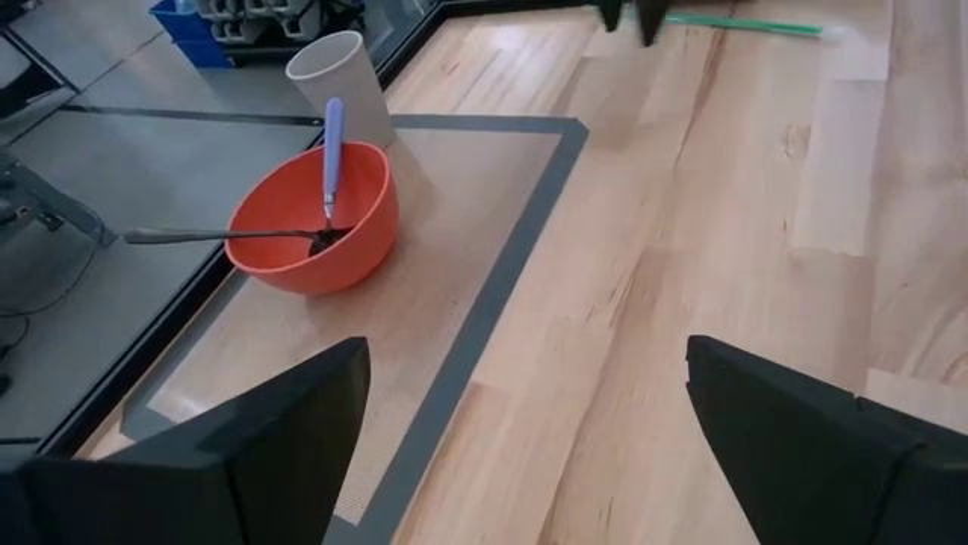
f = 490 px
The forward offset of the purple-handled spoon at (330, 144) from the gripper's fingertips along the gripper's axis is 35.0 centimeters.
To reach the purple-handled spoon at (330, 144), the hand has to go left.
